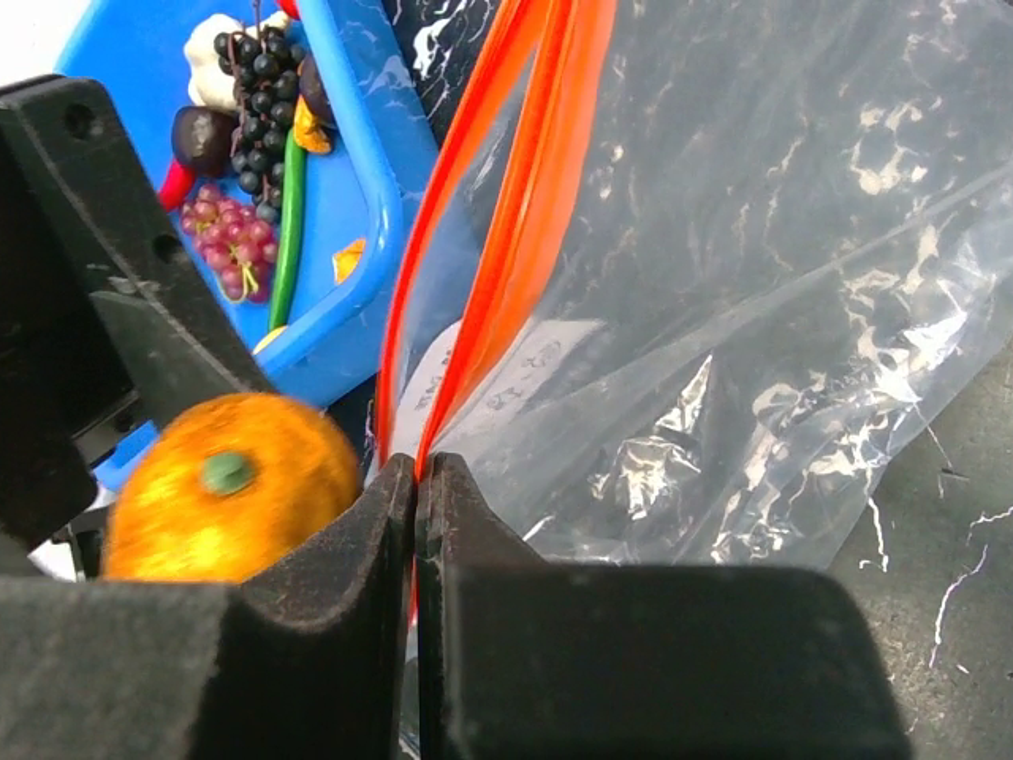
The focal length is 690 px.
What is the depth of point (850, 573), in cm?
29.5
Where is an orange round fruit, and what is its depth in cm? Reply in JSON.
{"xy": [246, 478], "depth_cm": 11.1}
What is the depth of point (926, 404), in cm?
28.3
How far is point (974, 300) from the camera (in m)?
0.276
